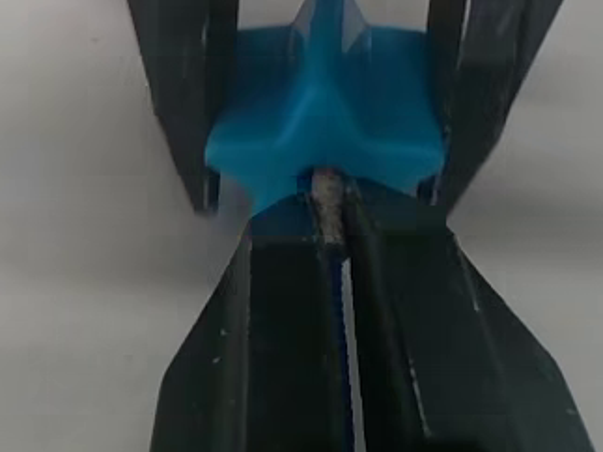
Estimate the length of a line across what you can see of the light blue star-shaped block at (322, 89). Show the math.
True size: about 3.0 cm
Endpoints: (227, 102), (428, 75)
Size in pixels = sqrt((428 - 227)^2 + (102 - 75)^2) = 203 px
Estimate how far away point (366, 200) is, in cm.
8.7
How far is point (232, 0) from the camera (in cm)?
10.9
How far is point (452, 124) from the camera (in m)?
0.102
